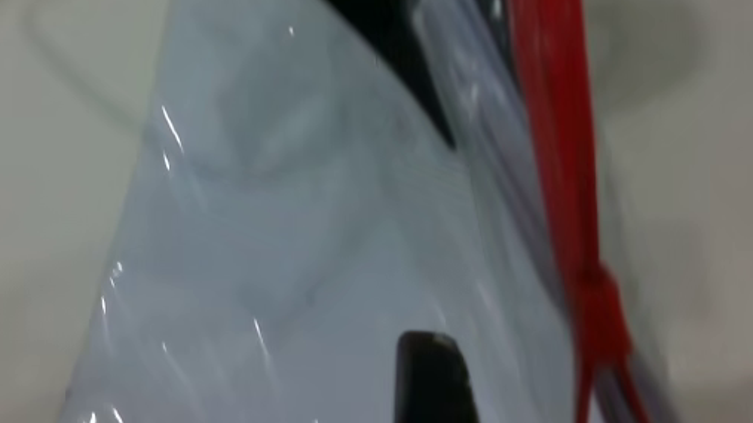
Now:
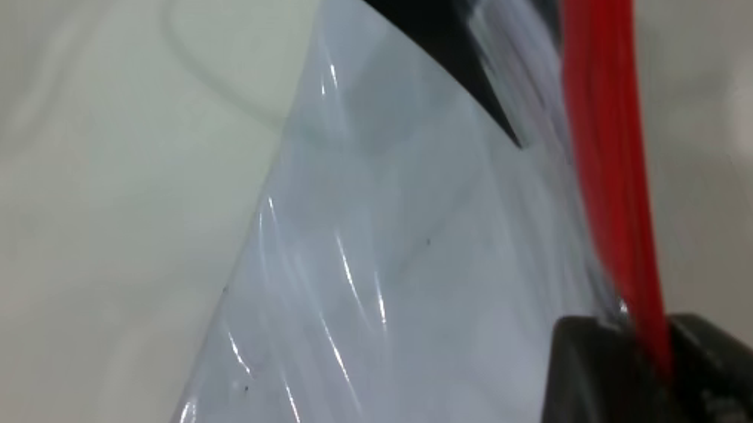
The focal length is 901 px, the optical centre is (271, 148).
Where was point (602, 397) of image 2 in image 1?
on the gripper
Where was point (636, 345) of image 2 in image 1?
on the gripper
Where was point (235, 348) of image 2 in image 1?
out of view
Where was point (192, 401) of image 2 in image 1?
out of view
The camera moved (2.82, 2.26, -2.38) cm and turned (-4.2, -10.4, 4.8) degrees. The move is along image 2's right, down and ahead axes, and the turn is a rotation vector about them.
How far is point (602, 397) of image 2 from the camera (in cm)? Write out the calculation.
In image 1: it moves with the camera, so can't triangulate
Depth by eye ≈ 9.9 cm
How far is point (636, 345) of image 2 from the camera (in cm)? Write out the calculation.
In image 1: it moves with the camera, so can't triangulate
Depth by eye ≈ 11.1 cm
